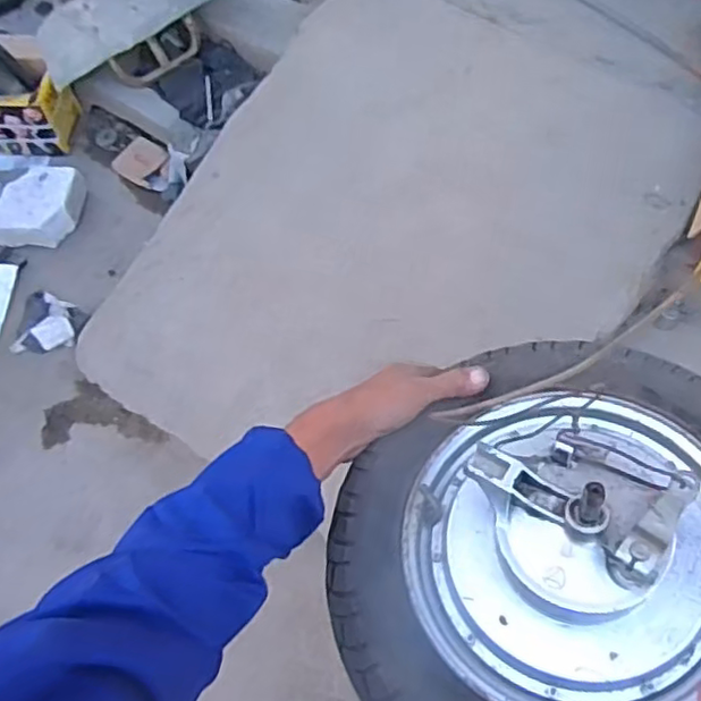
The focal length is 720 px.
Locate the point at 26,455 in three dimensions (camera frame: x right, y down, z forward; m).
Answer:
(-0.840, 0.276, 1.887)

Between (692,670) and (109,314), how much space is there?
5.811 ft

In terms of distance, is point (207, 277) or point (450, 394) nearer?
point (450, 394)

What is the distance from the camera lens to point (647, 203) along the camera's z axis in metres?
1.715

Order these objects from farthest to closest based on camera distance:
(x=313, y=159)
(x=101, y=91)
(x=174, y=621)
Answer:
(x=101, y=91)
(x=313, y=159)
(x=174, y=621)

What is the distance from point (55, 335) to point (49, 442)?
32.3cm

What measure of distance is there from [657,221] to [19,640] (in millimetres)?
1675

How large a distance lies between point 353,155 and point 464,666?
157.8 centimetres

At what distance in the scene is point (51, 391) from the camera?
1.980 metres

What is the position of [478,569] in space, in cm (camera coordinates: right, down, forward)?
(9.9, 17.1, 55.0)

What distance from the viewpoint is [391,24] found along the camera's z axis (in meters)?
2.010

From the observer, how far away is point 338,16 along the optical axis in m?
2.040

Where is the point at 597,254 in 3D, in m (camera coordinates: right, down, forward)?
(0.603, -0.231, 1.746)

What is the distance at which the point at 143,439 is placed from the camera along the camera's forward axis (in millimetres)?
1851

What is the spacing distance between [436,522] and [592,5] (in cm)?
177.3

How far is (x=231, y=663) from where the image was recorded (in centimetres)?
144.7

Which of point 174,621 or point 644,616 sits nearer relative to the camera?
point 174,621

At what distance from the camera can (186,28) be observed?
7.431 feet

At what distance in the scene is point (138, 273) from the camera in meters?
1.995

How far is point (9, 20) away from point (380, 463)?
2512 mm

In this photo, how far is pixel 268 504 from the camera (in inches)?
20.95

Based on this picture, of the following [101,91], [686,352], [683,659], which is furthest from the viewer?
[101,91]

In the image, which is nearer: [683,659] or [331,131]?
[683,659]
